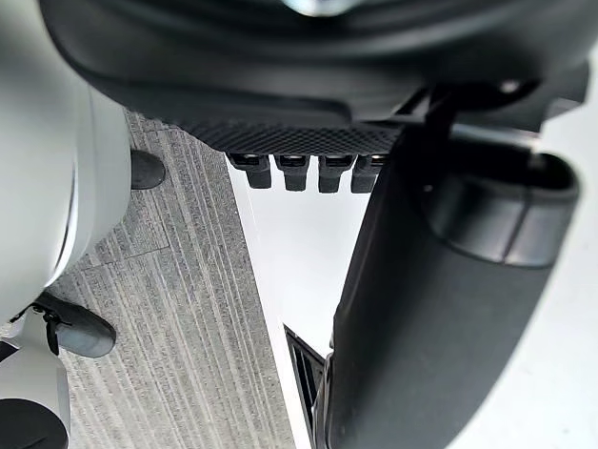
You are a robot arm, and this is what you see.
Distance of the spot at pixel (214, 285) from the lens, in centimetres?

Around 61.8 cm.

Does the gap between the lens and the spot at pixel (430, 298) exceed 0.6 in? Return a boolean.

True

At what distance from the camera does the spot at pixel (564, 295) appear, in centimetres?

Roughly 14.2 cm.

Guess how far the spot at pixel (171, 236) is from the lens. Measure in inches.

22.3 in from the camera.

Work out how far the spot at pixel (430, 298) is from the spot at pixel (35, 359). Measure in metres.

Roughly 0.473 m in a straight line.

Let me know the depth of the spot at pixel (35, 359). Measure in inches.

I'd say 13.4 in.

